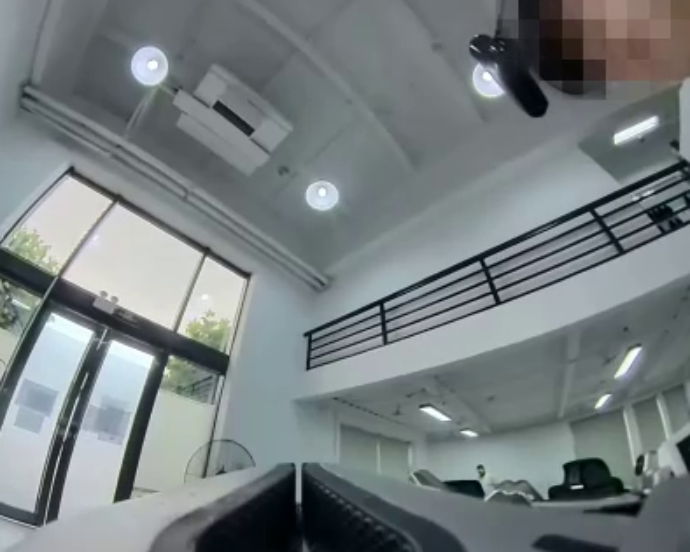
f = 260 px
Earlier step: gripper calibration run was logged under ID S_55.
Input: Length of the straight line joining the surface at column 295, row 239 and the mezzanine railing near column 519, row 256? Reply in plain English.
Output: That's roughly 4.22 m.
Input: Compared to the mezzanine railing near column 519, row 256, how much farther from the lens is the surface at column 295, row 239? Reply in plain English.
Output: It's 2.39 m deeper.
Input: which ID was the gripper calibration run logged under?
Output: Logged under S_55
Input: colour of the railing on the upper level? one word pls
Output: Black
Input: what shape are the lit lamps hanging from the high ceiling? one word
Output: Round
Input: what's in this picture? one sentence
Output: An upward-tilted view of a bright two-level office with tall glass doors on the left, a railed upper floor on the right, ceiling lights, and dark gripper jaws at the bottom edge.
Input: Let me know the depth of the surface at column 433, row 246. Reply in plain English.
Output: It's roughly 4.40 m from the lens.
